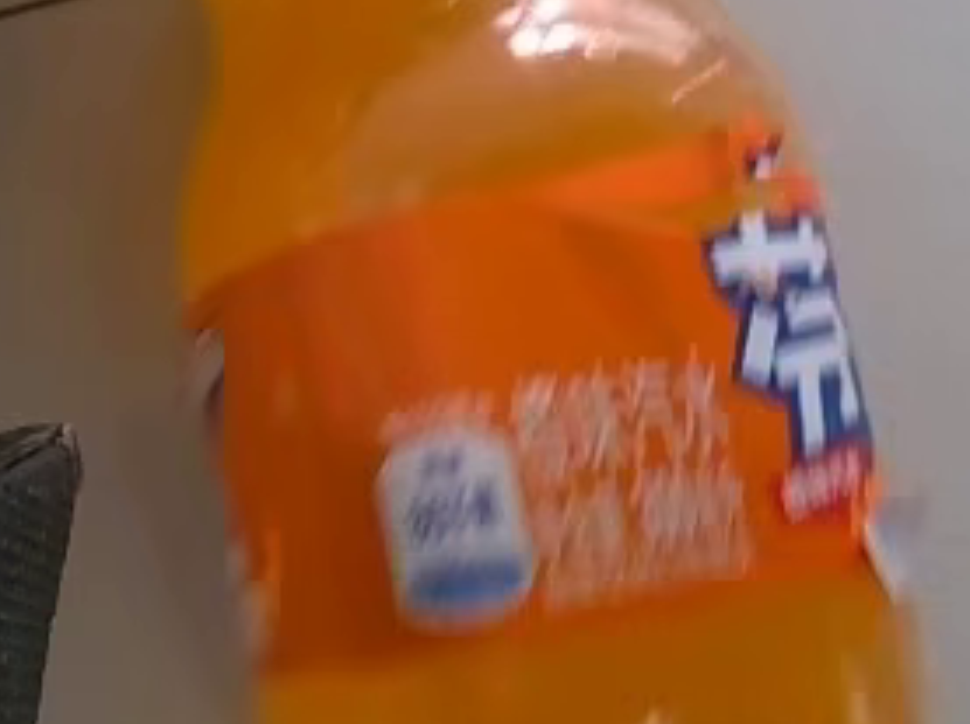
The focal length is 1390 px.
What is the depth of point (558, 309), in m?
0.113
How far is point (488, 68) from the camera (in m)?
0.117
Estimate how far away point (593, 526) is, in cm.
11.1
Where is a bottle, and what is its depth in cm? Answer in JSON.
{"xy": [583, 648], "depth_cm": 11.1}
